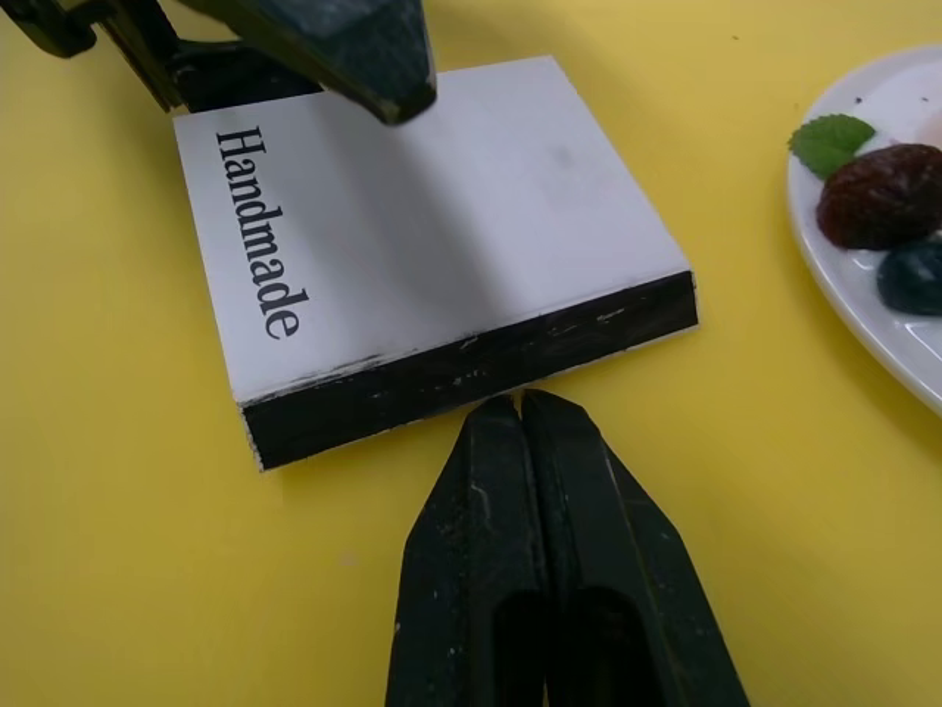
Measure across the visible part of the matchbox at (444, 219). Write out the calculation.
Actual size ~ 8.4 cm
Edge pixels: (212, 297), (621, 161)
Size in pixels = sqrt((621 - 212)**2 + (297 - 161)**2) = 431 px
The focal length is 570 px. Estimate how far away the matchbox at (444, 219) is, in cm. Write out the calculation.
Depth = focal length * actual size / size in pixels = 570 * 8.4 / 431 = 11.1 cm
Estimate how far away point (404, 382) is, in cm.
9.3
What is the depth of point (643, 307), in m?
0.10
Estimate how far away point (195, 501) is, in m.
0.09
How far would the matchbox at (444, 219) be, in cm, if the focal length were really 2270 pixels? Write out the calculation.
Depth = focal length * actual size / size in pixels = 2270 * 8.4 / 431 = 44.2 cm
